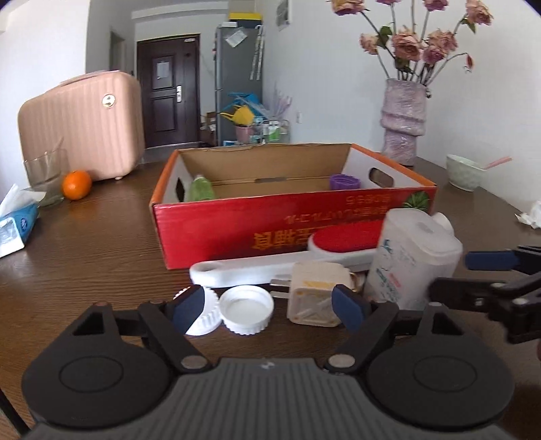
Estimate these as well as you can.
Quick sanity check: the surface at (345,137) more than 300 cm out from the camera? Answer yes or no.
=> no
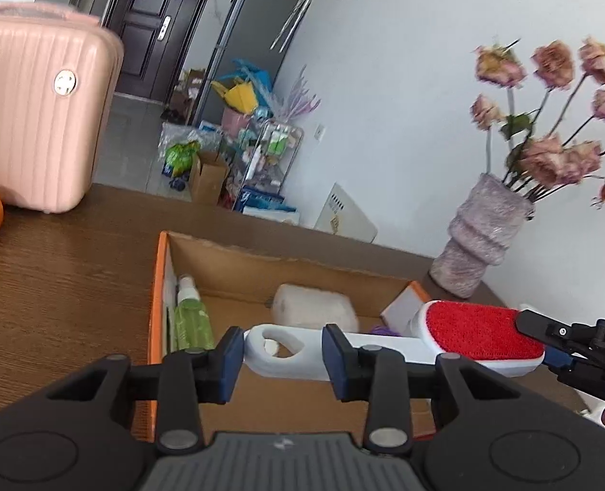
Quick sanity check: the surface at (550,255) more than 40 cm out from the camera? Answer yes or no.
=> yes
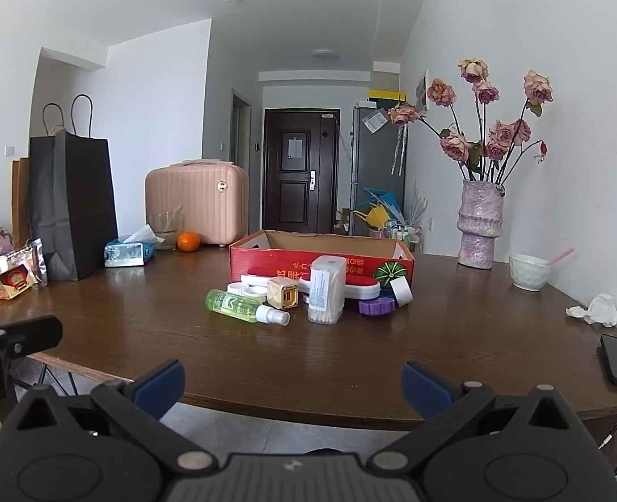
Quick sanity check: the surface at (395,27) more than 180 cm out from the camera? Answer yes or no.
=> yes
